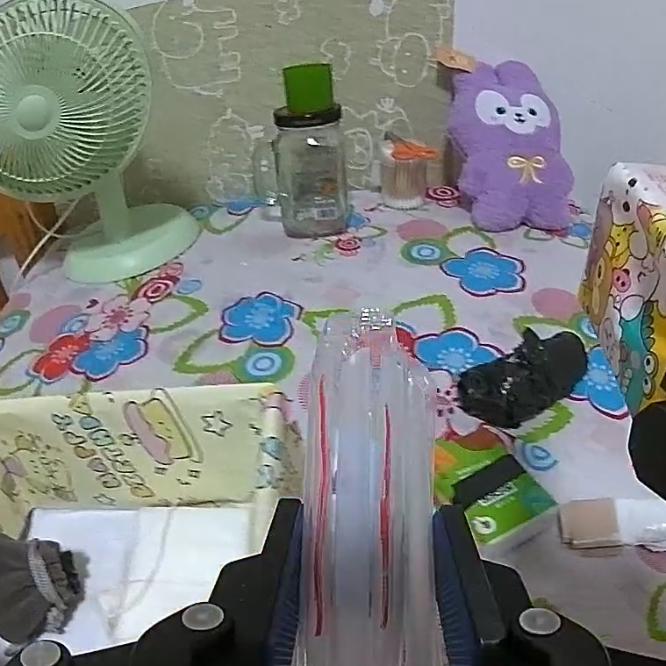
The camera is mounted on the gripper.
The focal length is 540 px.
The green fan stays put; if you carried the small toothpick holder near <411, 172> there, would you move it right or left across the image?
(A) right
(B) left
(B)
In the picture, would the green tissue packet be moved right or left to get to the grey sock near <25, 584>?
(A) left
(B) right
(A)
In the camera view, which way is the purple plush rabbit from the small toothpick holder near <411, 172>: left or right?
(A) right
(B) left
(A)
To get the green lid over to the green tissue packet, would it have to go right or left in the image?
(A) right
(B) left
(A)
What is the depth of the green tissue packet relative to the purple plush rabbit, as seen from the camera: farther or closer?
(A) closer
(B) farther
(A)
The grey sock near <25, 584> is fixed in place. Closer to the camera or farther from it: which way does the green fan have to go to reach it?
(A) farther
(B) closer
(B)
